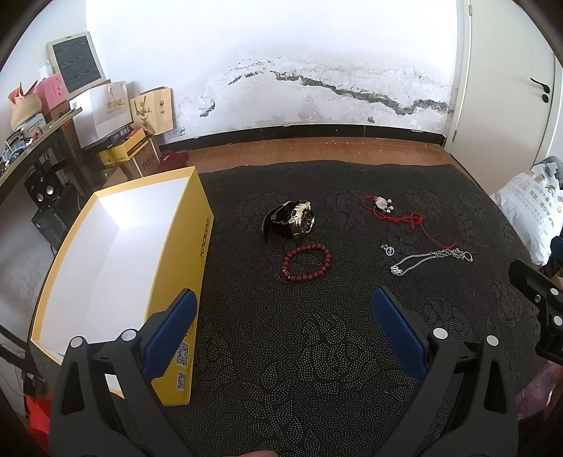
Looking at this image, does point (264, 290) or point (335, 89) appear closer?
point (264, 290)

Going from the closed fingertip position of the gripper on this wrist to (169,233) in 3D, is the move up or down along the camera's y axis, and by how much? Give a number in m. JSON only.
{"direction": "up", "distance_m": 0.028}

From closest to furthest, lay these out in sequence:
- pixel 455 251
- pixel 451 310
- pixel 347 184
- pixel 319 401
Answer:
pixel 319 401
pixel 451 310
pixel 455 251
pixel 347 184

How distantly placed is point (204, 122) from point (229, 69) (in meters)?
0.462

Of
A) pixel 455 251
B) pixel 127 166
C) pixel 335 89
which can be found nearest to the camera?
pixel 455 251

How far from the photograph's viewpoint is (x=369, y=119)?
1.420 m

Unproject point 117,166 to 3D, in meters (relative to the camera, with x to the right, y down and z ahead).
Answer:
(-1.051, -0.395, 1.041)

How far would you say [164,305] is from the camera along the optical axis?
0.177 meters

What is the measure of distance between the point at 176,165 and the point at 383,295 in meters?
1.580

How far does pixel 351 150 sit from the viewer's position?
1.394m

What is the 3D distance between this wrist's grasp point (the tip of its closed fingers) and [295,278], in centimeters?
15.5

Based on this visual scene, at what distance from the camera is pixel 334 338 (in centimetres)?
22.7

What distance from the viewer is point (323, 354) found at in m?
0.215

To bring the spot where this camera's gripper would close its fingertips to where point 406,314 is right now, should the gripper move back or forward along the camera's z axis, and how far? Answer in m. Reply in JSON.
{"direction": "back", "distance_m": 0.052}

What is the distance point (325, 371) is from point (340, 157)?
133.4 centimetres

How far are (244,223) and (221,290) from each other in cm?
12.6

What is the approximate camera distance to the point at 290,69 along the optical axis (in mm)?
1175

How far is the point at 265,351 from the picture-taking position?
22.2cm

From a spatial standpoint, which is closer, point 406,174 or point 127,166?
point 406,174

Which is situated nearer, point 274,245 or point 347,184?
point 274,245

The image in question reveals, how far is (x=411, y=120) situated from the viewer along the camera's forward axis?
4.525 feet

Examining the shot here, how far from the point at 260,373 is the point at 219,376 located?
0.049 m

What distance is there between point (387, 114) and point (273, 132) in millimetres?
914

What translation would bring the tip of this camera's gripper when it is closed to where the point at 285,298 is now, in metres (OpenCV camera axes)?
(0.005, 0.056, 0.138)

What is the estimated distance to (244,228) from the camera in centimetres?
35.6

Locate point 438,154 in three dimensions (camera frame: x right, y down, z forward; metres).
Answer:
(1.309, -0.615, 1.380)

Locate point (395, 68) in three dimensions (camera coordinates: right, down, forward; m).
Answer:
(0.827, -1.165, 1.089)
